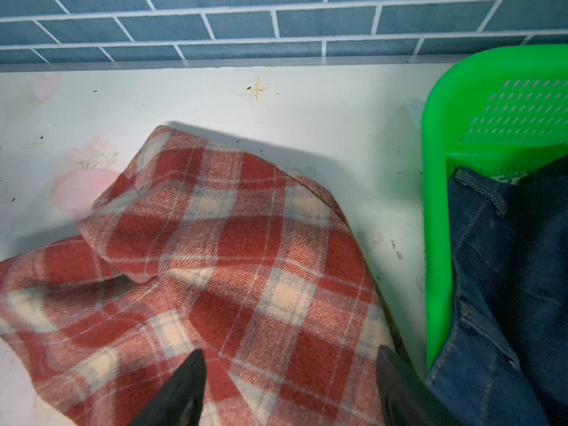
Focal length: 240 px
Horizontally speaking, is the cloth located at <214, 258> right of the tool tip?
No
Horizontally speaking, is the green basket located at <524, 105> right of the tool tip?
Yes
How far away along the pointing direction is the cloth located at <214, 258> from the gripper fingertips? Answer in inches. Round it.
Approximately 4 inches
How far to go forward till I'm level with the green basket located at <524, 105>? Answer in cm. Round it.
Approximately 17 centimetres
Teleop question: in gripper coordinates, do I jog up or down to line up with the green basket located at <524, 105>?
Up
